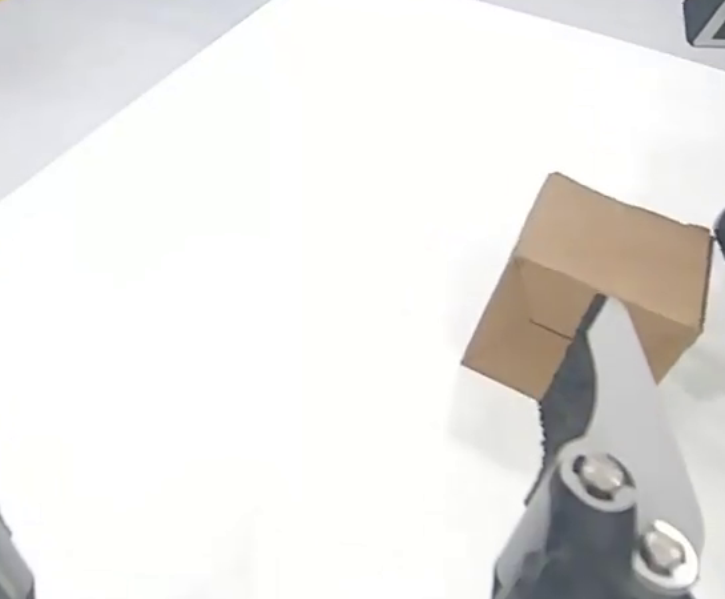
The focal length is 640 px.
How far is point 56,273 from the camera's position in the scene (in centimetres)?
33.8

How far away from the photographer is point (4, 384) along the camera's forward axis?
0.928 ft

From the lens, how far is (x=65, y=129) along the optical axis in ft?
4.744

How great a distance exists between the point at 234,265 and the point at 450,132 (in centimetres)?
23.8

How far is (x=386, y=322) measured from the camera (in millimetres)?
365

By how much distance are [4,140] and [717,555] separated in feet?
5.080

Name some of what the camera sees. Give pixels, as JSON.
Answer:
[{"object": "carton", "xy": [595, 284]}]

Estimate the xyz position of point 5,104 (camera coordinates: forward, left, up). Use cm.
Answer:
(149.4, 91.1, 50.2)

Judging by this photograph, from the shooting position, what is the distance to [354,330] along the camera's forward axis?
35.5 centimetres

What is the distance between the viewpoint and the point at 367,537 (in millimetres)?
274

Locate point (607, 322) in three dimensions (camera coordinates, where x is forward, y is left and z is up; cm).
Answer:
(11.6, -4.1, -0.4)

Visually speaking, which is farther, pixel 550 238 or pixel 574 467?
pixel 550 238

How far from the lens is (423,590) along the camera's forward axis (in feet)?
0.869

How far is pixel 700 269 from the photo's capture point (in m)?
0.316

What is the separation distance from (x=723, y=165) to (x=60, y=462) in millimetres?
548

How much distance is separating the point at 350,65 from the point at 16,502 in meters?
0.459

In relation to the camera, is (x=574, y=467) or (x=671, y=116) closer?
(x=574, y=467)
